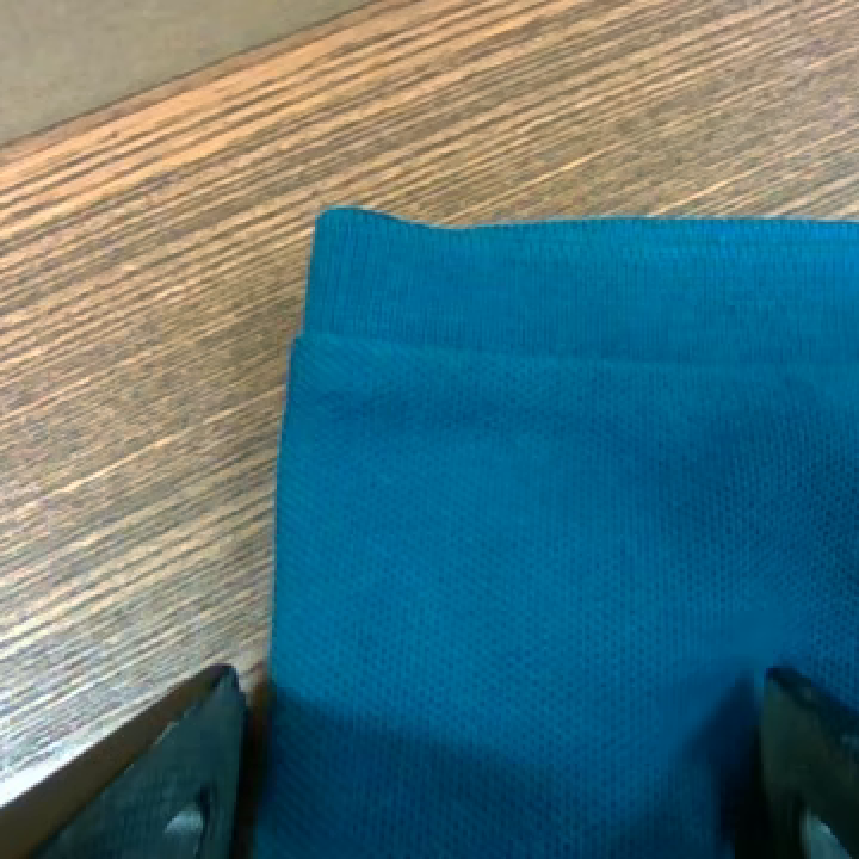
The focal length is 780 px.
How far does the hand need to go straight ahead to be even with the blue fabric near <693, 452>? Something like 0.028 metres.
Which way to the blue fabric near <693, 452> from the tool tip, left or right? It's right for the blue fabric near <693, 452>.
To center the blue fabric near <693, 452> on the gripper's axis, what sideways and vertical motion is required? Go 0.028 metres right and 0.020 metres up.
